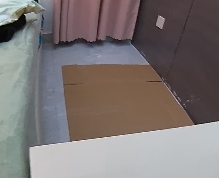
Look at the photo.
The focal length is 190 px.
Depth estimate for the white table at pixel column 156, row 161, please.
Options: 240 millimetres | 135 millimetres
240 millimetres

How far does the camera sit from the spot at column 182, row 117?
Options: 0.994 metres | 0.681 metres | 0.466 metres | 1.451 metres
0.994 metres

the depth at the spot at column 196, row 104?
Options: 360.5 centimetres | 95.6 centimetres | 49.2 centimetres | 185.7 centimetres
95.6 centimetres

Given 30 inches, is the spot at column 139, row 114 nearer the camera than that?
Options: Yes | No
No

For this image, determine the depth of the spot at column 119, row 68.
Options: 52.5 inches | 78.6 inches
52.5 inches

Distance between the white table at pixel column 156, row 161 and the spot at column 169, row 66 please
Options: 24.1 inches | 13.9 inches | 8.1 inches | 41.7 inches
41.7 inches

